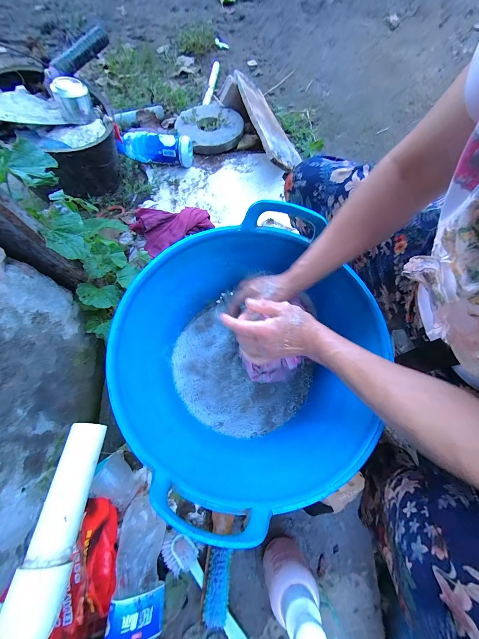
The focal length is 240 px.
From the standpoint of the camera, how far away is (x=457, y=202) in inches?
7.85

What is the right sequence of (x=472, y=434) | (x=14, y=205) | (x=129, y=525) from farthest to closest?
1. (x=129, y=525)
2. (x=14, y=205)
3. (x=472, y=434)

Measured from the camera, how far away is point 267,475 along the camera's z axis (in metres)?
0.336

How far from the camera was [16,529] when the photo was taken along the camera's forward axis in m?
0.314

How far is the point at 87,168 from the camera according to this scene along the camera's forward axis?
542mm

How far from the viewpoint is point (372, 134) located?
880 millimetres

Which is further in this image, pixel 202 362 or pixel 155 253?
pixel 155 253

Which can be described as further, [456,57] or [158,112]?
[456,57]

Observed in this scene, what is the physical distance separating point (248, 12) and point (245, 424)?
5.716 feet

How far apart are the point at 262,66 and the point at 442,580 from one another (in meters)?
1.489

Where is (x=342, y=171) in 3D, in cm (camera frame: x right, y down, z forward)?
(17.3, -24.7, 39.9)

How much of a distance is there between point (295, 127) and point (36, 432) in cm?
106.8

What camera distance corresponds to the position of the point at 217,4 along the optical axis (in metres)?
1.122

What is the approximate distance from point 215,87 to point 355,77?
560mm

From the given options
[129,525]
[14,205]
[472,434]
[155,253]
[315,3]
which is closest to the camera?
[472,434]

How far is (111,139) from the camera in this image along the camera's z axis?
1.809 ft

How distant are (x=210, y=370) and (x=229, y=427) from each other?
0.111 m

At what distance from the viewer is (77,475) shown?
0.566 ft

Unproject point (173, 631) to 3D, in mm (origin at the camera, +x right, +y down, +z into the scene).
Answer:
(-103, 484, 372)

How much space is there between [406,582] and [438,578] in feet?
0.129

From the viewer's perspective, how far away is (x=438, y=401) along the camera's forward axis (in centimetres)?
20.6

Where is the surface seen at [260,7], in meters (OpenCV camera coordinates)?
(0.101, -1.474, 1.129)

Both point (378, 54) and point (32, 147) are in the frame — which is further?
point (378, 54)
